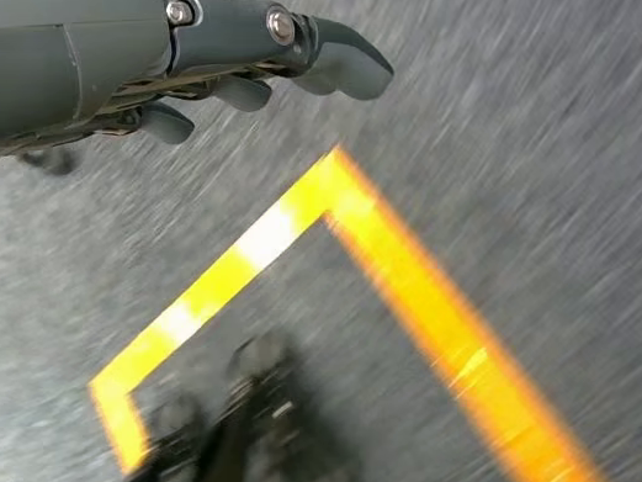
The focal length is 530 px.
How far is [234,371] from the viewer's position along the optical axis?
2.431ft

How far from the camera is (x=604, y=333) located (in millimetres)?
584

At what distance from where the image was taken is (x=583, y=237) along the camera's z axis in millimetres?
600

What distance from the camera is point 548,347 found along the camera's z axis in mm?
601

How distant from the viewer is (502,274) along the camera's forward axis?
2.055 feet

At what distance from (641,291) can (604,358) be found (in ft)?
0.251

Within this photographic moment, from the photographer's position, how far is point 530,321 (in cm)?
61.1

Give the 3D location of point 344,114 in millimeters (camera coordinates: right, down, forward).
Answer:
(28, -168, 721)

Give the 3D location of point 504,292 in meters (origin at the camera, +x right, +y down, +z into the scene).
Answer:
(0.202, 0.059, 0.624)

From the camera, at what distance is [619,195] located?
59.2cm

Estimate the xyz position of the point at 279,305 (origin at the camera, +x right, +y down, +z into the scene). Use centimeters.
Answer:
(-6.0, 8.8, 73.0)

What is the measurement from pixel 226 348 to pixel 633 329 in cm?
48.9

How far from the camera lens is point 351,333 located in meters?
0.687

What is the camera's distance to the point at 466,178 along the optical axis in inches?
25.73
